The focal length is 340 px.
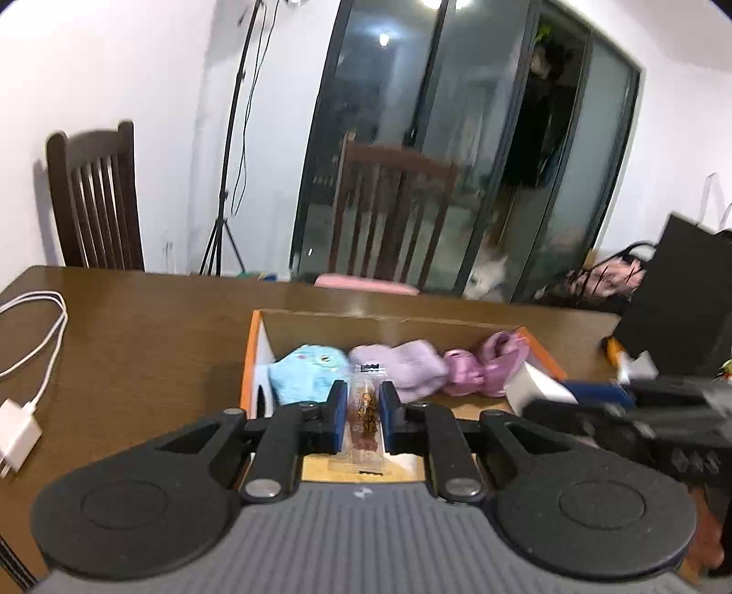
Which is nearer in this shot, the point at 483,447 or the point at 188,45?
the point at 483,447

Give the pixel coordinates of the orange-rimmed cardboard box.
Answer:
(250, 352)

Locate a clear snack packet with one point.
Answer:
[365, 418]

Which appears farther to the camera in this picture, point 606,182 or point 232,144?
point 606,182

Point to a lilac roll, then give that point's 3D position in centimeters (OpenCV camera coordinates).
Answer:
(407,368), at (4.5, 6.4, 34.6)

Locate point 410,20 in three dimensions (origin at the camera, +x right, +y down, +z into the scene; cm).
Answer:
(25.3, -158.9, 139.1)

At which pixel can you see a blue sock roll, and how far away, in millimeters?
[304,373], 314 millimeters

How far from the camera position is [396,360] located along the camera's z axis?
0.352 metres

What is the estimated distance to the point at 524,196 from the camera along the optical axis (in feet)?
7.669

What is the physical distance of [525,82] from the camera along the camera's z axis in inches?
63.74

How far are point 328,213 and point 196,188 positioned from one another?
2.520 ft

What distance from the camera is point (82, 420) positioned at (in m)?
0.224

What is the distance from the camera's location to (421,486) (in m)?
0.061

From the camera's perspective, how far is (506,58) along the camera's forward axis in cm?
156.6

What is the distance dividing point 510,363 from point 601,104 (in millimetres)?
2604

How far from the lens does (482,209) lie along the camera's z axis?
205.2 cm

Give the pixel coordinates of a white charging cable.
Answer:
[47,379]

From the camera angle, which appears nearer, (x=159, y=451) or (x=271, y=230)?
(x=159, y=451)

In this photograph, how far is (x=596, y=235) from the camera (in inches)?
88.97

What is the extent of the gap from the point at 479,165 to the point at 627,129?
1.443 m

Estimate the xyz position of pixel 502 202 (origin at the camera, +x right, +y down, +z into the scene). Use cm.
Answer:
(105.1, -79.2, 237.2)

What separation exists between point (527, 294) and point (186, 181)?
8.141ft

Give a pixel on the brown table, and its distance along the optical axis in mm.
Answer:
(137,320), 369 mm
